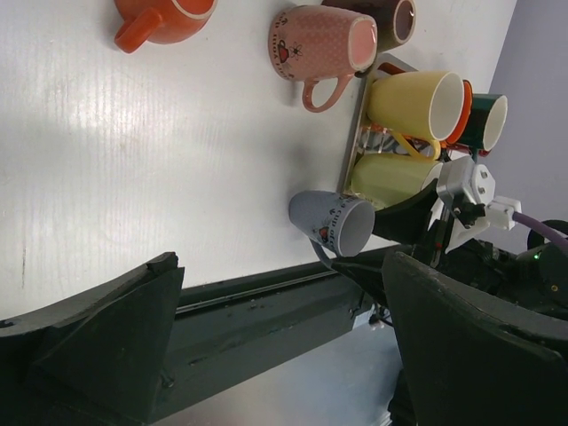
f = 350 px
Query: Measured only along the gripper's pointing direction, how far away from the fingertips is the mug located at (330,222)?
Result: 0.154 m.
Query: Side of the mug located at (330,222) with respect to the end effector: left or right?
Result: Right.
